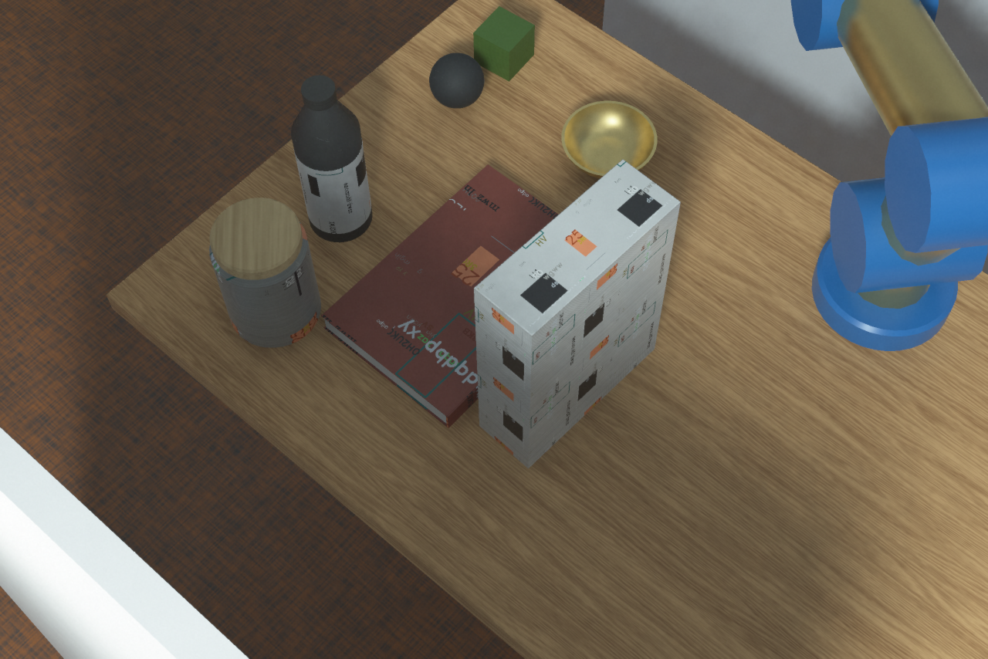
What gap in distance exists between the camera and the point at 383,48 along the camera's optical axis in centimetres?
238.8

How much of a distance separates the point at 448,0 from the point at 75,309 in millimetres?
829

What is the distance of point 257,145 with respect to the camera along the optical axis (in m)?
2.285

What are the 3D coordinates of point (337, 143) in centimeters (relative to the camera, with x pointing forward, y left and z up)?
(127.1, 14.0, 16.6)

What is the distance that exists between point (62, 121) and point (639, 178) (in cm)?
145.2

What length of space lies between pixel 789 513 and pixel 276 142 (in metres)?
1.296

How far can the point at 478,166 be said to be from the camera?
56.61 inches

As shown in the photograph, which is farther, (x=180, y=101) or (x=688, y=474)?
(x=180, y=101)

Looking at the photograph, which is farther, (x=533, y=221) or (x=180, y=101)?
(x=180, y=101)

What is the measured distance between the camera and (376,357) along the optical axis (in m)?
1.299

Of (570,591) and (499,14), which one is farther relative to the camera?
(499,14)

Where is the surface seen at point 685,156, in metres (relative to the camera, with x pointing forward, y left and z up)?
(1.442, -0.195, 0.176)

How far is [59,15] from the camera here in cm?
243.3

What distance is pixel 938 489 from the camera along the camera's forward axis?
4.107 ft

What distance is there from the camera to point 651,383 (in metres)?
1.308

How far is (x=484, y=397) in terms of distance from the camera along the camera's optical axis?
122.9cm

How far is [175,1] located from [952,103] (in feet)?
5.438

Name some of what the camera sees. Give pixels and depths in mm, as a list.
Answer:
- ball (456, 80): 1431 mm
- book (434, 294): 1333 mm
